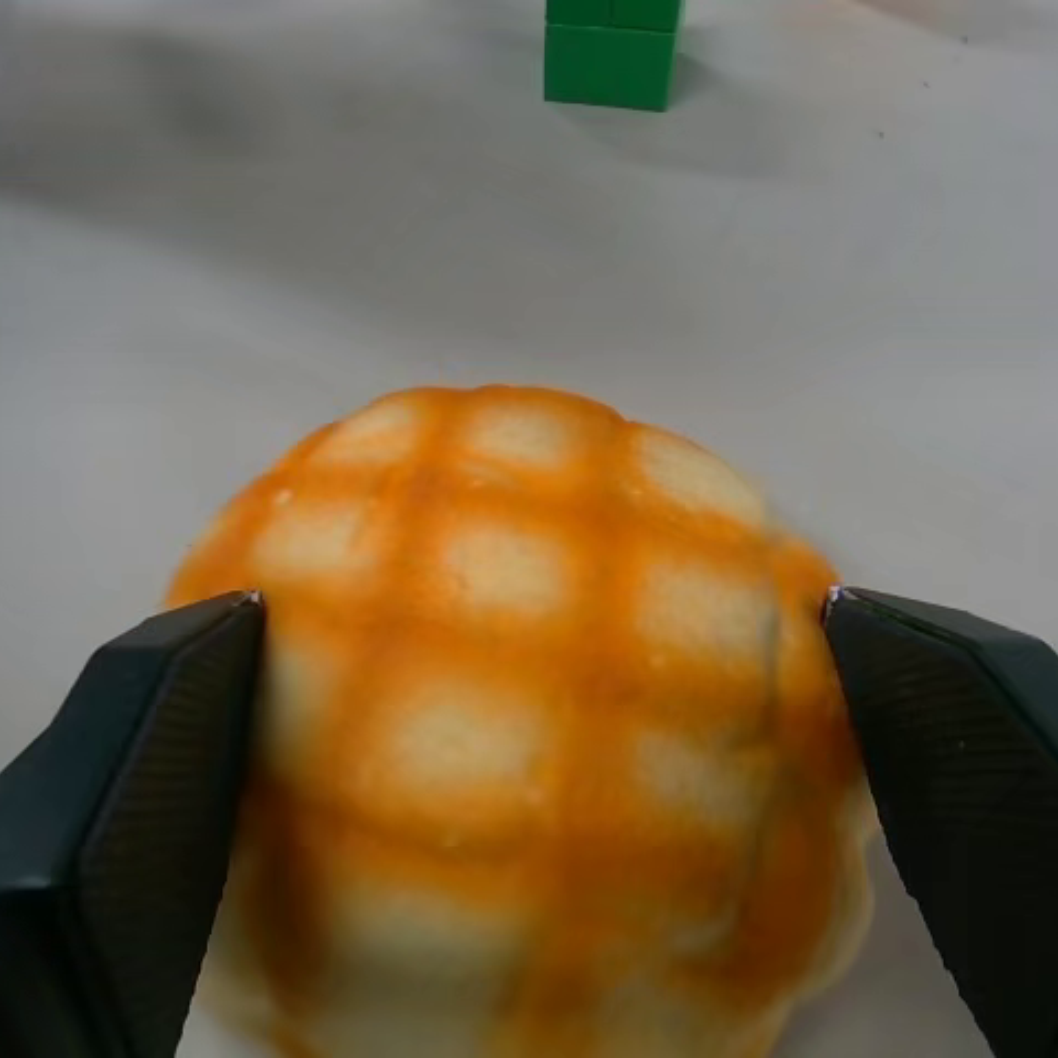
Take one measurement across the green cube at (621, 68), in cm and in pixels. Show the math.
Real span: about 3.2 cm
Endpoints: (544, 62), (670, 72)
Span in pixels = sqrt((670 - 544)^2 + (72 - 62)^2) = 126 px
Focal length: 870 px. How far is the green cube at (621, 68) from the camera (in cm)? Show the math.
Distance from the camera = focal length * real span / span in pixels = 870 * 3.2 / 126 = 22.1 cm
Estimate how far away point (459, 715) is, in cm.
7.7
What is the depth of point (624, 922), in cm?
7.3
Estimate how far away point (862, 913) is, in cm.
8.7
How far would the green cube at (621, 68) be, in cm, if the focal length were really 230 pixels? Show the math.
Distance from the camera = focal length * real span / span in pixels = 230 * 3.2 / 126 = 5.8 cm
